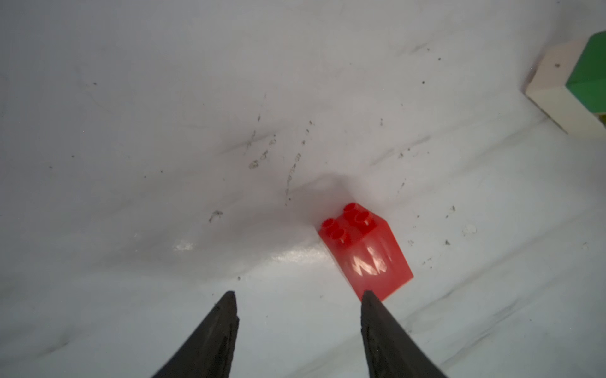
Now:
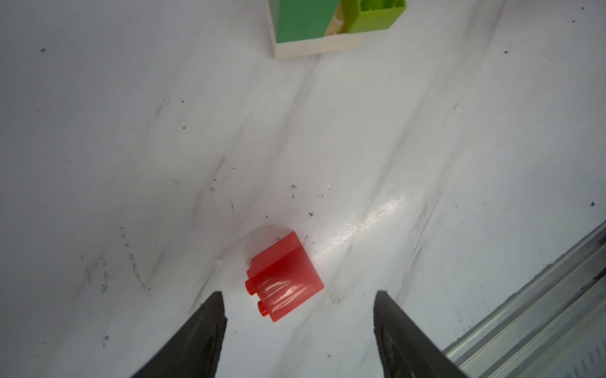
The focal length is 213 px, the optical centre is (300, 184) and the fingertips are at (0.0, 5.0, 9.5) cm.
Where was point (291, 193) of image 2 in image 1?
[448, 212]
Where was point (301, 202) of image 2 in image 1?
[447, 226]
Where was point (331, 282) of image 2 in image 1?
[417, 311]
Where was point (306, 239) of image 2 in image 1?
[428, 261]
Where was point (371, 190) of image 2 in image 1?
[494, 260]
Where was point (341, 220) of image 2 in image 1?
[460, 265]
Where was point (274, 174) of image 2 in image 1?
[449, 186]
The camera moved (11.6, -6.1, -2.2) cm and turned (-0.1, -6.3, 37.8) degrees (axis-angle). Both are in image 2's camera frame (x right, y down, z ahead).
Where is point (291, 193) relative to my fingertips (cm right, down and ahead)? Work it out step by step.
Same point in image 1: (448, 212)
Lens distortion: small
Corrected for the turn = (448, 212) rotated by (0.1, 6.3, -37.8) degrees = (469, 101)
Shift in x = 469 - 291 = 178 px
Pixels from centre = 469 - 300 = 169 px
Depth = (focal length * move right - pixels from centre * move ahead) / shift = (213 * 11.6 - 169 * (-2.2)) / 178 = (2470.8 - (-371.8)) / 178 = 2842.6 / 178 = 16.0 cm
Right of the camera = (x - centre x) * depth / focal length = (291 - 300) * 16.0 / 213 = -0.7 cm
Down from the camera = (y - centre y) * depth / focal length = (193 - 184) * 16.0 / 213 = 0.7 cm
From the fingertips = (right, down, depth) - fingertips = (-0.7, 0.7, 16.0) - (0.0, 5.0, 9.5) = (-0.7, -4.3, 6.5) cm
Between the fingers? no
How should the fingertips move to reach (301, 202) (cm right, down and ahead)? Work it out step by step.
Same point in image 1: (447, 226)
Lens distortion: small
Corrected for the turn = (447, 226) rotated by (0.1, 6.3, -37.8) degrees = (477, 114)
Shift in x = 477 - 301 = 176 px
Pixels from centre = 477 - 300 = 177 px
Depth = (focal length * move right - pixels from centre * move ahead) / shift = (213 * 11.6 - 177 * (-2.2)) / 176 = (2470.8 - (-389.4)) / 176 = 2860.2 / 176 = 16.3 cm
Right of the camera = (x - centre x) * depth / focal length = (301 - 300) * 16.3 / 213 = 0.1 cm
Down from the camera = (y - centre y) * depth / focal length = (202 - 184) * 16.3 / 213 = 1.4 cm
From the fingertips = (right, down, depth) - fingertips = (0.1, 1.4, 16.3) - (0.0, 5.0, 9.5) = (0.1, -3.6, 6.8) cm
Between the fingers? no
